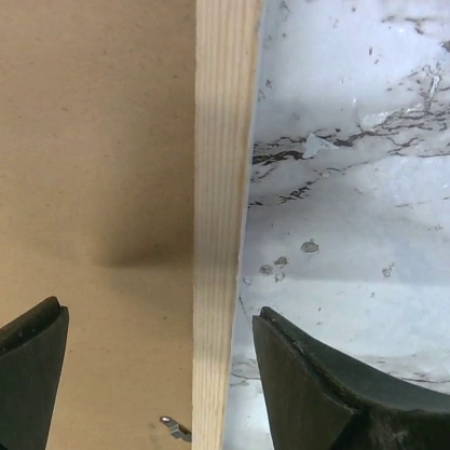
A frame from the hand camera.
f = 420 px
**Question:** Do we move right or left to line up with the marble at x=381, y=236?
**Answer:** right

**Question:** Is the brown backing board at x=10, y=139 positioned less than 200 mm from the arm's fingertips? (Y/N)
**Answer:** Y

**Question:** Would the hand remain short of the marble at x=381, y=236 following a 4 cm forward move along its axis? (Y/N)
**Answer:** N

